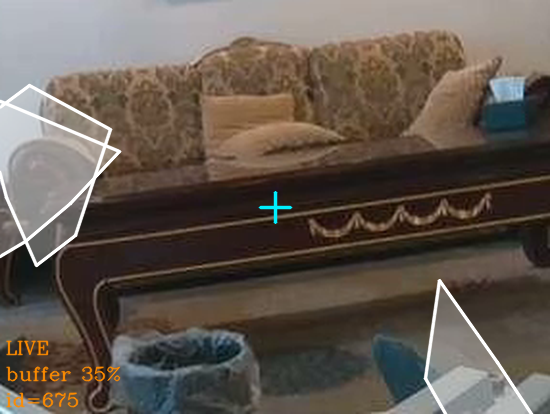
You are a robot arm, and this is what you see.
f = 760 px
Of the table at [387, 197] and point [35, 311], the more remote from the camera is point [35, 311].
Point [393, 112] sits 12.4 feet from the camera.
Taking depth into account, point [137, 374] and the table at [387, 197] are 2.9 feet apart.
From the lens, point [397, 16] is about 13.5 feet away.
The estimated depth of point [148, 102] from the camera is 11.7 feet.
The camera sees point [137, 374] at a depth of 4.1 feet.
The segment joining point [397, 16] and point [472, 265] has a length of 5.5 feet.
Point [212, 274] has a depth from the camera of 9.5 feet.
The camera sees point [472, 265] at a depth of 9.7 feet.
